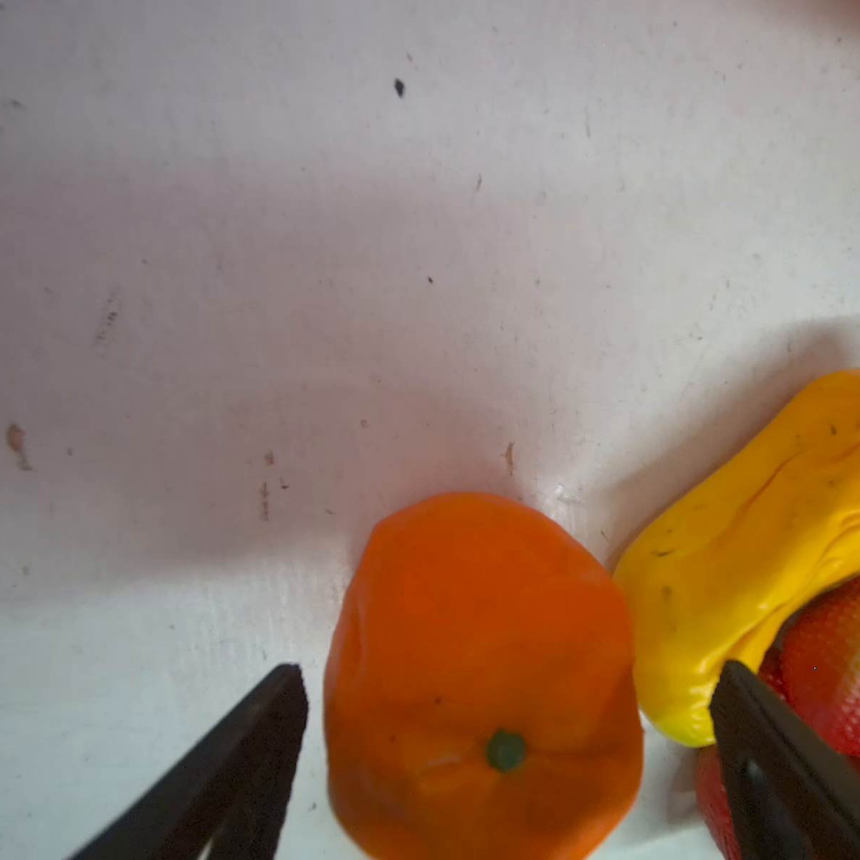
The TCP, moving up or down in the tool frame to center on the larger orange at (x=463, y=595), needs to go 1.8 centimetres up.
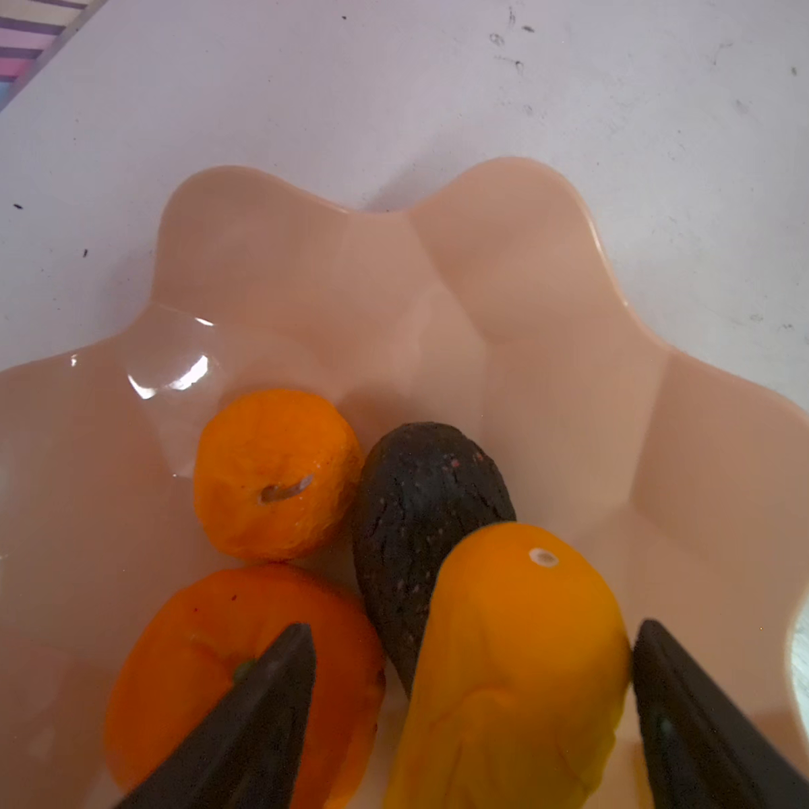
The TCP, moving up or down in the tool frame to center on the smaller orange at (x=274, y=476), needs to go 0.6 centimetres up.
